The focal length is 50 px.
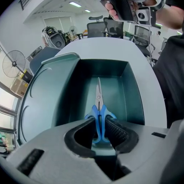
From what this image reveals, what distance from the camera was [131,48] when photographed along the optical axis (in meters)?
0.231

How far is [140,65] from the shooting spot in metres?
0.169

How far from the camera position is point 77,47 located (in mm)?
322

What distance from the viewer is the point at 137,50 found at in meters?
0.221

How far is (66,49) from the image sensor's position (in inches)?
13.50

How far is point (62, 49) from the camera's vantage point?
372 mm

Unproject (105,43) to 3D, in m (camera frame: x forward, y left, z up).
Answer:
(0.289, -0.079, 0.336)

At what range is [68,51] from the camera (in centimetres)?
32.2

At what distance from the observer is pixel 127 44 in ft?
0.862

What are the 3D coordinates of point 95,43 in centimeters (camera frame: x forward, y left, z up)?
(30.7, -1.6, 34.6)

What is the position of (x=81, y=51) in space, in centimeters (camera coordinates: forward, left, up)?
(27.3, 6.3, 23.1)

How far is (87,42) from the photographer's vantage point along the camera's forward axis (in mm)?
343
